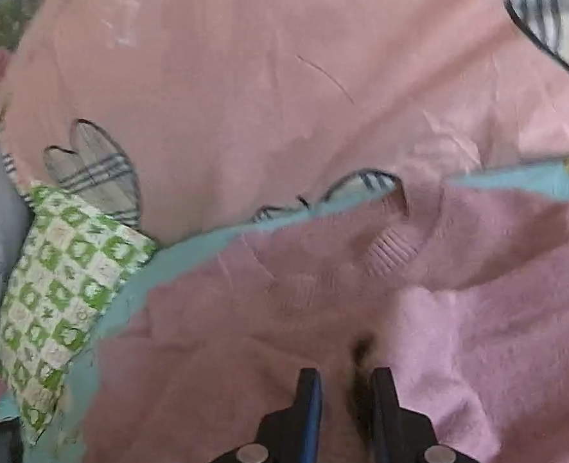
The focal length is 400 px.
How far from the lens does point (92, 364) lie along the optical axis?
437 mm

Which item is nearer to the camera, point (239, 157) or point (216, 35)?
point (216, 35)

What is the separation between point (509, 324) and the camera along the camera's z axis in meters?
0.18

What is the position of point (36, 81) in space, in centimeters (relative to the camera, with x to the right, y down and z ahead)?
(-32.5, -20.0, 40.8)

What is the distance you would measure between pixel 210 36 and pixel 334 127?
5.05 inches

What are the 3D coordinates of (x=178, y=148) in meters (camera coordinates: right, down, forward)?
(-0.109, -0.085, 0.385)

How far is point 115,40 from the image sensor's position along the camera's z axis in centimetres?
32.2

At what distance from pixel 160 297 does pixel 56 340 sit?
0.725 ft

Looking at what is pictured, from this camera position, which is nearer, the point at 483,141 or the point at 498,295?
the point at 498,295

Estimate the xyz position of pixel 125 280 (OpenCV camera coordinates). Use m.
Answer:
(-0.222, 0.062, 0.511)

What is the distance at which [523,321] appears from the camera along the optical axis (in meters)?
0.18

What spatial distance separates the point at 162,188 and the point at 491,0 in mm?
374

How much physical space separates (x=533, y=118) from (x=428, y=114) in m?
0.08

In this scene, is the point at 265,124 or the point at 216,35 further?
the point at 265,124

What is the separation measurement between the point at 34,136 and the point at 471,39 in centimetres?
54.5

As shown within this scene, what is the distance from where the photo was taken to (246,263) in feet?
1.19

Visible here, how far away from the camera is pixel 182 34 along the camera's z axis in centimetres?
29.6

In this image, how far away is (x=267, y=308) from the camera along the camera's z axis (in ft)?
1.02

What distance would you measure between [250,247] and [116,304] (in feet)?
0.79

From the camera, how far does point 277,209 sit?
405mm

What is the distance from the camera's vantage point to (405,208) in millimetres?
287

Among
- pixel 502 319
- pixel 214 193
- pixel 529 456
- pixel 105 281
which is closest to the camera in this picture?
pixel 529 456

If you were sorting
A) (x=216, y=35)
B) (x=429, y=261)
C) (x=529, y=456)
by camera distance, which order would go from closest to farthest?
(x=529, y=456)
(x=429, y=261)
(x=216, y=35)
